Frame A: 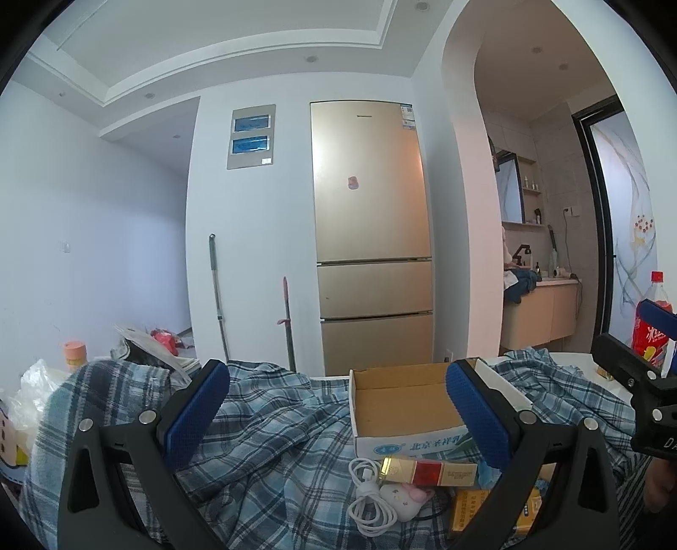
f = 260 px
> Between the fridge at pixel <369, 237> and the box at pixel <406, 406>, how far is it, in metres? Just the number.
0.86
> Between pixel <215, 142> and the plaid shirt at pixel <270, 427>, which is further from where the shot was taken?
pixel <215, 142>
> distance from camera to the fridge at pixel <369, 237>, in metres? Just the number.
1.12
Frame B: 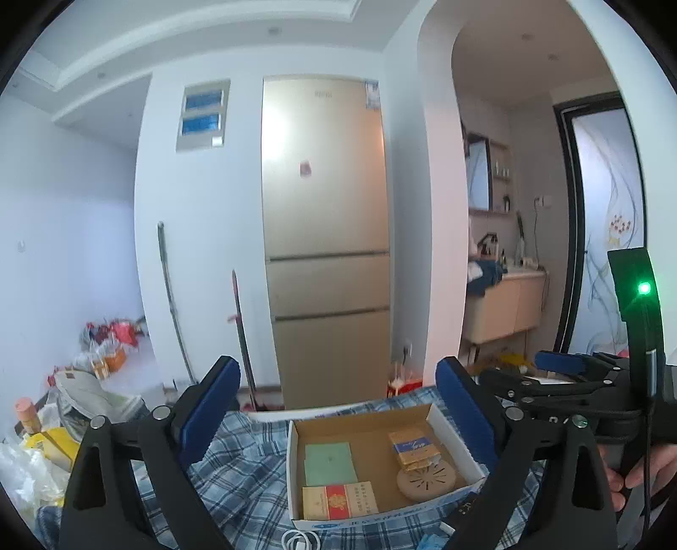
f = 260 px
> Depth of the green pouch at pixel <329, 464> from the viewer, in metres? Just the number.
0.31
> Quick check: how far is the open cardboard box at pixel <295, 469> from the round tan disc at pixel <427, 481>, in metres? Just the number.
0.18
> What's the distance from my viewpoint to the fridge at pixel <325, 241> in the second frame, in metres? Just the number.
1.03
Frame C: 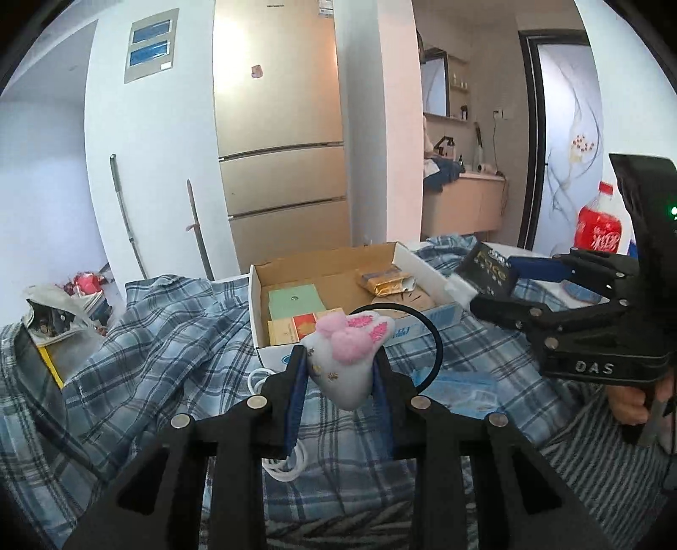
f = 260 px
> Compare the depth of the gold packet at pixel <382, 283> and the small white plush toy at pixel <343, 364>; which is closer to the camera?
small white plush toy
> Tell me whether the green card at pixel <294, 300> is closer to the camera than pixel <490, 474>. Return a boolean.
False
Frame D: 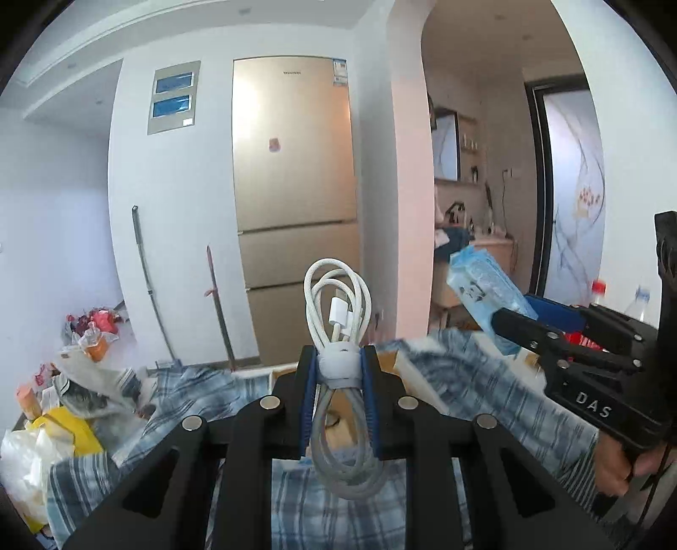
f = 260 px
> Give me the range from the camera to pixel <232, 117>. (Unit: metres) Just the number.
0.84
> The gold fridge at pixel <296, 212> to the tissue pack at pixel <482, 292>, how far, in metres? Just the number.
0.99
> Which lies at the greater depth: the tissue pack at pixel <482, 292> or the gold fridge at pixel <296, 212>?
gold fridge
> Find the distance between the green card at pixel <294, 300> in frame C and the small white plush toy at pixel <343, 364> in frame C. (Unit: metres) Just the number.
0.25
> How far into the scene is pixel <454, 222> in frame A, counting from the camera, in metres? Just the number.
1.37
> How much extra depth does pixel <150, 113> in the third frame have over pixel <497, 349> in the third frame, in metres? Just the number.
0.68
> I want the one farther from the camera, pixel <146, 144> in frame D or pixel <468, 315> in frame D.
pixel <468, 315> in frame D
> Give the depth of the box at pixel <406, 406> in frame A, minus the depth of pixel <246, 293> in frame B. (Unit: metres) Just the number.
-1.14
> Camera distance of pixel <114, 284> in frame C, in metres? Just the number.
2.13
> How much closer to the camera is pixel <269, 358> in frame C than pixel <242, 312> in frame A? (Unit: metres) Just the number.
1.40
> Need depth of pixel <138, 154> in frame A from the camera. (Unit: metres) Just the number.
2.14
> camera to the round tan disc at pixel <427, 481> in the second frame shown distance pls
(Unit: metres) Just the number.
0.26
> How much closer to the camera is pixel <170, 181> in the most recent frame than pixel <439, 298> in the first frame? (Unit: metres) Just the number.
0.39
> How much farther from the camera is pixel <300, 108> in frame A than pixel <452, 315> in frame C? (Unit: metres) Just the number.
1.25
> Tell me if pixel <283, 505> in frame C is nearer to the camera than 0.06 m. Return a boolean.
False
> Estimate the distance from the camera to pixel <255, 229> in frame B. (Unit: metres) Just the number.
1.45
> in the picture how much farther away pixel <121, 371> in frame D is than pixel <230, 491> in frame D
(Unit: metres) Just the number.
0.34
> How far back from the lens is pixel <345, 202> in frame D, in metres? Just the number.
1.10
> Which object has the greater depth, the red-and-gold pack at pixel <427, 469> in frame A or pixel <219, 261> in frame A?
pixel <219, 261> in frame A
